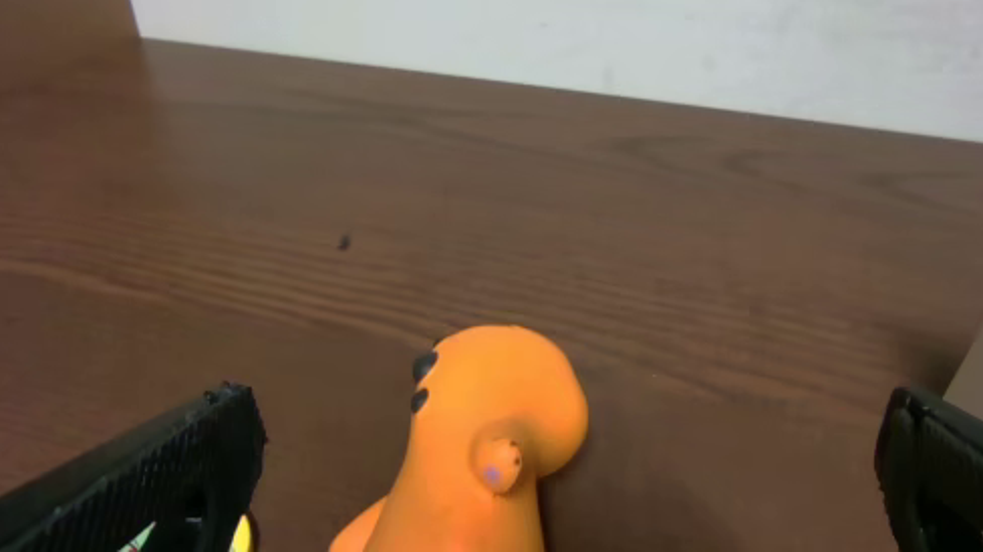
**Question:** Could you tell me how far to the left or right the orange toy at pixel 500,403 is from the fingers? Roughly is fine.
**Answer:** Maybe 0.02 metres to the left.

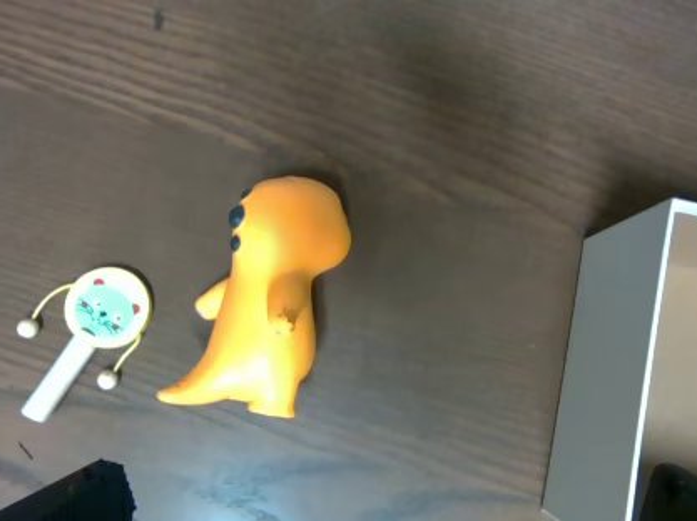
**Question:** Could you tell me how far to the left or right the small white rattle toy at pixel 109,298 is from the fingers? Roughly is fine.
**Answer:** Maybe 0.17 metres to the left.

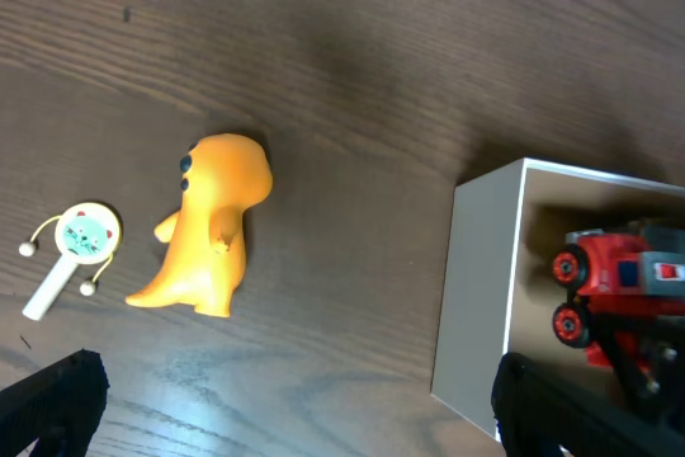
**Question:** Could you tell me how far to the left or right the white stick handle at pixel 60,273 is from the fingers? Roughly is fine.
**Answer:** Maybe 0.19 metres to the left.

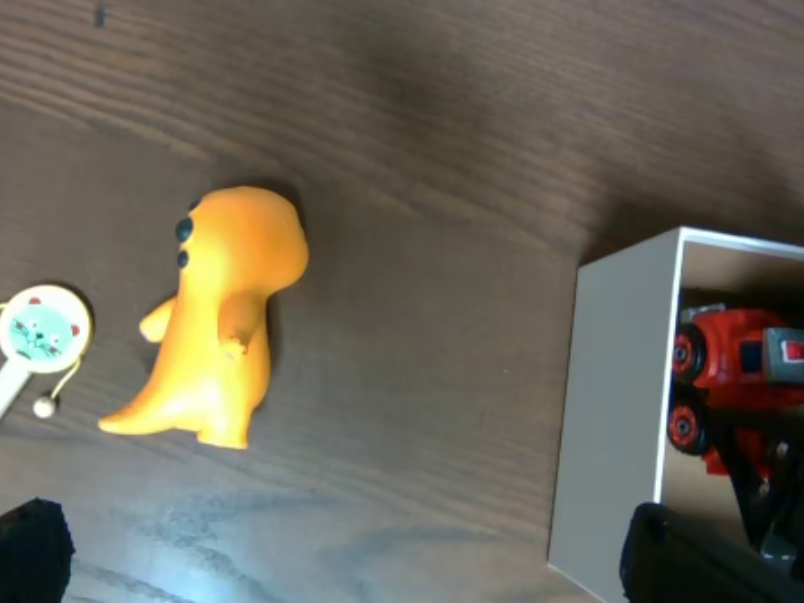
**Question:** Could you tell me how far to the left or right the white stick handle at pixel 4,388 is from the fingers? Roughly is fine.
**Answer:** Maybe 0.19 metres to the left.

